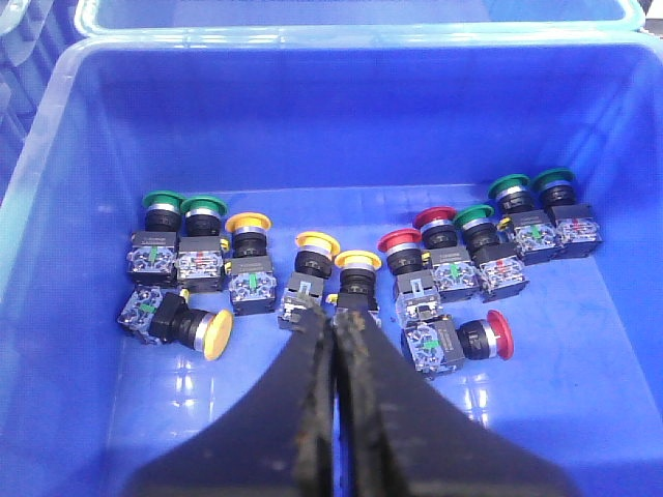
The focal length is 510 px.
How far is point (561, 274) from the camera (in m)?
0.446
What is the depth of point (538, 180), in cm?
46.9
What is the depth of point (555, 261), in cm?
45.3
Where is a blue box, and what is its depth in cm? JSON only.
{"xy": [337, 142], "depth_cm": 43.0}
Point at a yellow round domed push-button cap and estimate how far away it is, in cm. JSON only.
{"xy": [218, 335], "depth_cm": 37.0}
